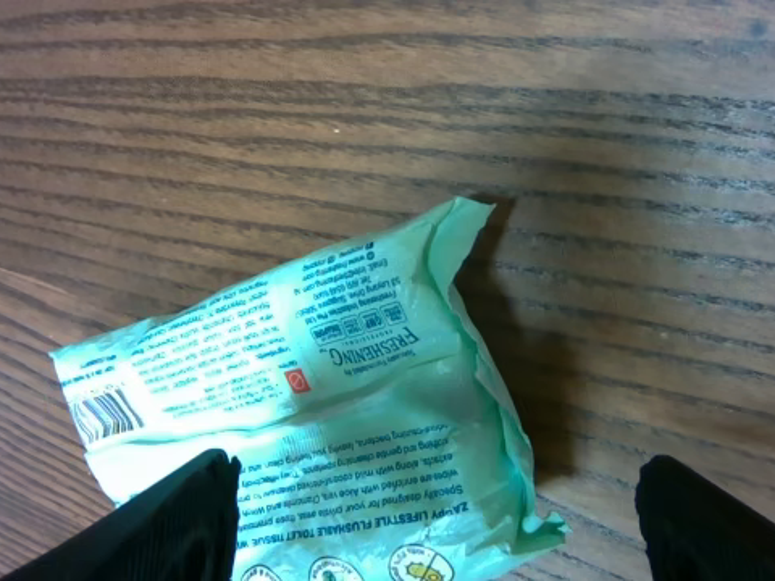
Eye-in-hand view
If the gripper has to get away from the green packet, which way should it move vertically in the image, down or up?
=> down
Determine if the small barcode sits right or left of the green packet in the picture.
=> left
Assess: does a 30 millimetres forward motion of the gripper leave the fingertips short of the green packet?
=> nope
